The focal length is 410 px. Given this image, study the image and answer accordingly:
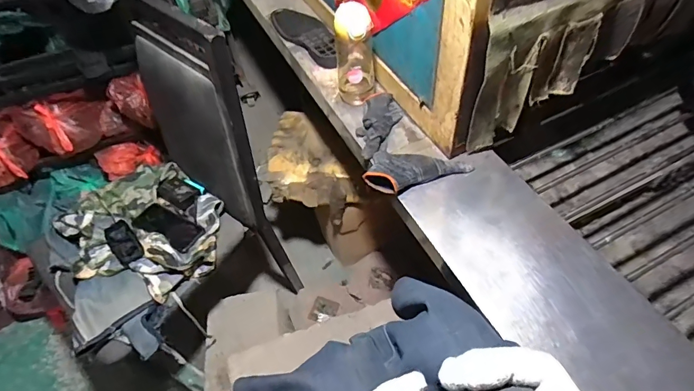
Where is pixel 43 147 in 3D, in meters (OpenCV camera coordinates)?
(-0.973, -0.153, 1.327)

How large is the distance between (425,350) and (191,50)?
68.1cm

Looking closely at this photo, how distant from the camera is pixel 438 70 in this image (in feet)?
2.164

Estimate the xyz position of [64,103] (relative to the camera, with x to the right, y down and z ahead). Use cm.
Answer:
(-89.9, -29.1, 131.7)

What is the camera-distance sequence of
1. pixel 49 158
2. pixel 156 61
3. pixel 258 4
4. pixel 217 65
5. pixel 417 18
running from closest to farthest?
pixel 417 18 → pixel 217 65 → pixel 156 61 → pixel 258 4 → pixel 49 158

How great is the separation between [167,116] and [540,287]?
0.879m

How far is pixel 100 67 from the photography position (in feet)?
3.912

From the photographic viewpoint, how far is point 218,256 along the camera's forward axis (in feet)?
3.235

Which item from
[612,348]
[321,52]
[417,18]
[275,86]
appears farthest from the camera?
[275,86]

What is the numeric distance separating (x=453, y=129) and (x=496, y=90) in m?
0.089

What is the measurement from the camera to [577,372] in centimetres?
52.5

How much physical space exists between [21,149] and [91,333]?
0.848 meters

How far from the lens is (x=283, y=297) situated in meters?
1.330

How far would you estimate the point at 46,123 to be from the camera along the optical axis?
1.282 metres

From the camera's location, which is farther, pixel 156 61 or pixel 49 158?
pixel 49 158

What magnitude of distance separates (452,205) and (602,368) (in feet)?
1.007

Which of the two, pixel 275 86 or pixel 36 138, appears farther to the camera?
pixel 275 86

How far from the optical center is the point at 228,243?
1.016 metres

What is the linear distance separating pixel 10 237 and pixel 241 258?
31.24 inches

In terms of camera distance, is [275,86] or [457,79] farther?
[275,86]

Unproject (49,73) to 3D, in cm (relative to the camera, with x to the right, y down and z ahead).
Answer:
(-105.7, -43.3, 147.3)

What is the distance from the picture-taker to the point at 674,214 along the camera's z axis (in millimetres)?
852

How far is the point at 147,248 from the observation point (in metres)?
0.921
